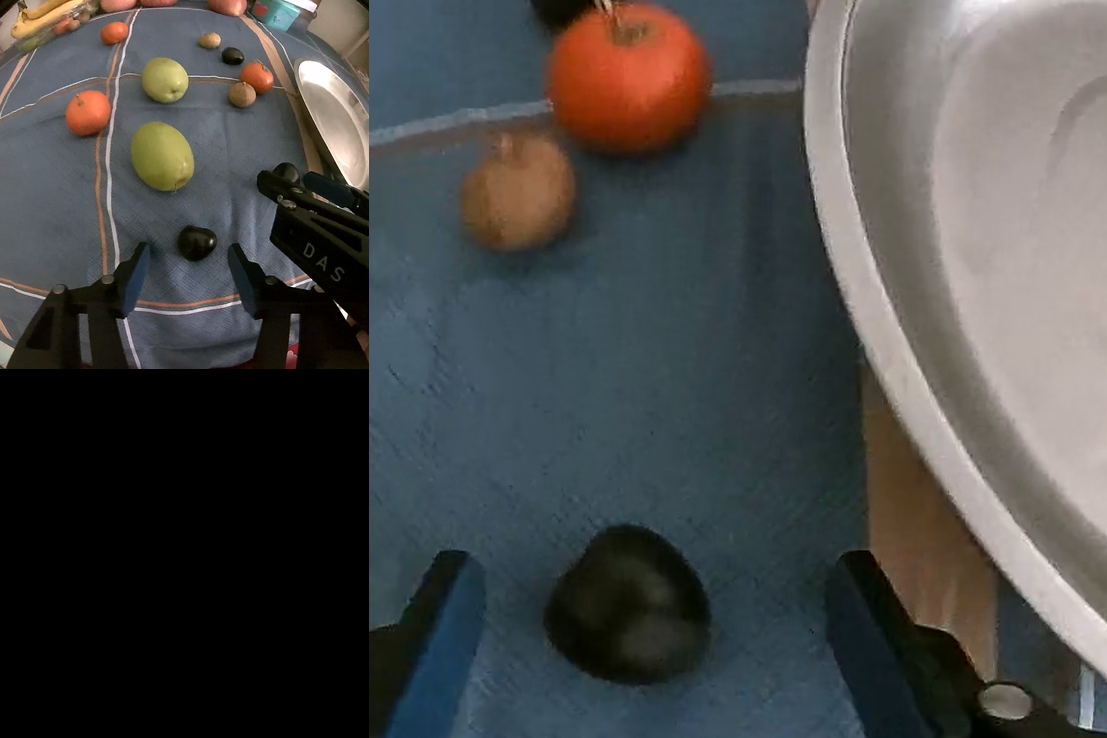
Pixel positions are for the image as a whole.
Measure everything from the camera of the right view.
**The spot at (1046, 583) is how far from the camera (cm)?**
9.6 centimeters.

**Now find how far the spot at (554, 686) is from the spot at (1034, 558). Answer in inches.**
3.5 inches.

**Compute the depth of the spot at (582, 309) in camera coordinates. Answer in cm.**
14.5 centimeters.

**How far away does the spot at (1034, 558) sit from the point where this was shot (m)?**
0.097 meters.

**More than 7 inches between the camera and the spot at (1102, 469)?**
No.

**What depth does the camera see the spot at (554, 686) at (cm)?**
12.1 centimeters.

